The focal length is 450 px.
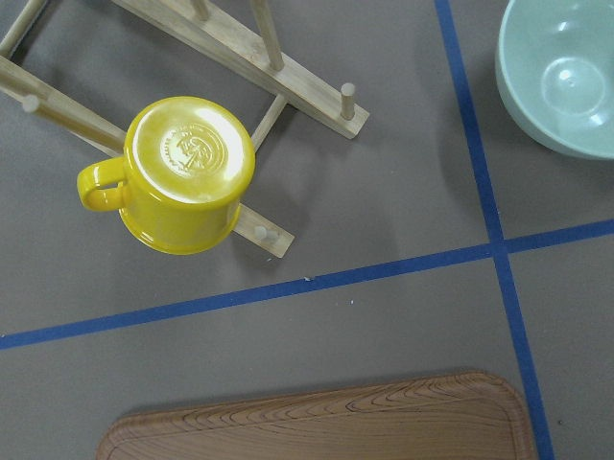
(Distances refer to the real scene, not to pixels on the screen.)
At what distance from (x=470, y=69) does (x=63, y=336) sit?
361mm

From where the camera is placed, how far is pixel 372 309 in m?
0.317

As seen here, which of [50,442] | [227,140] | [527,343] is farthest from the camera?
[50,442]

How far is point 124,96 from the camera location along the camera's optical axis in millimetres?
344

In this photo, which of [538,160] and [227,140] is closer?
[227,140]

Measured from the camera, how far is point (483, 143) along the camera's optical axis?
318mm

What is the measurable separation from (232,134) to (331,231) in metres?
0.116

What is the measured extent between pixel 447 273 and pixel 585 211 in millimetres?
104

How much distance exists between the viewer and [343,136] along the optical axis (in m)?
0.328

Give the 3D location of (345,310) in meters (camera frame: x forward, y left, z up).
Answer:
(0.319, -0.028, -0.057)

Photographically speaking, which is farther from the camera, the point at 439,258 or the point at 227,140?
the point at 439,258

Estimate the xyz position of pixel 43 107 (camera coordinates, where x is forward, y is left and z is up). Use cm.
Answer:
(20.9, 12.4, 5.8)

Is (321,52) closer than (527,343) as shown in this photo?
No

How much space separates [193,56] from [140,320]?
0.205 meters

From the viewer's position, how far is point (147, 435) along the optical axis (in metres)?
0.313

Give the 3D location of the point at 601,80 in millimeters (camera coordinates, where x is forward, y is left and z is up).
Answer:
(301, -200, 103)

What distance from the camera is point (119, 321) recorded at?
1.095 feet

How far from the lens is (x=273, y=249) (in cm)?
30.9

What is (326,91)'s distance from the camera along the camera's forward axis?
30.4 centimetres

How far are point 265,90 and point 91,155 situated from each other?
0.472 feet

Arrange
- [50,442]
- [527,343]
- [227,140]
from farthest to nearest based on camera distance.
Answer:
[50,442] → [527,343] → [227,140]

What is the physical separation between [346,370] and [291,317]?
0.054 meters

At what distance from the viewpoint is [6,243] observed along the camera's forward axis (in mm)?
346
